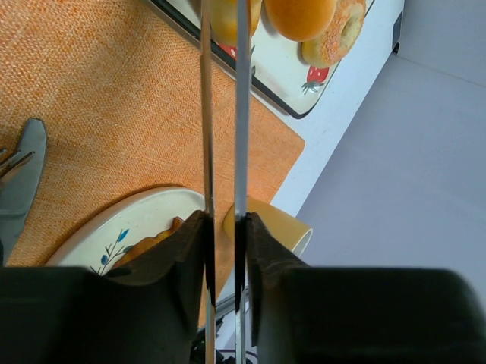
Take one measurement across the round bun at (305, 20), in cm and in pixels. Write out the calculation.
True size ≈ 5.1 cm
Edge pixels: (269, 20), (330, 20)
Size in the image = 330 − 269 = 61 px
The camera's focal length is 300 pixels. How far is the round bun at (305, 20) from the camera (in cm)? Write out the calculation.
Distance from the camera = focal length × true size / size in the image = 300 × 5.1 / 61 = 25.1 cm
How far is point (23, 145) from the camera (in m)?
0.15
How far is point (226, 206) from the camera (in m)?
0.39
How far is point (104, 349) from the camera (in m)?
0.05
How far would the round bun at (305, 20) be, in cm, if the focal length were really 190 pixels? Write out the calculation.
Distance from the camera = focal length × true size / size in the image = 190 × 5.1 / 61 = 15.9 cm
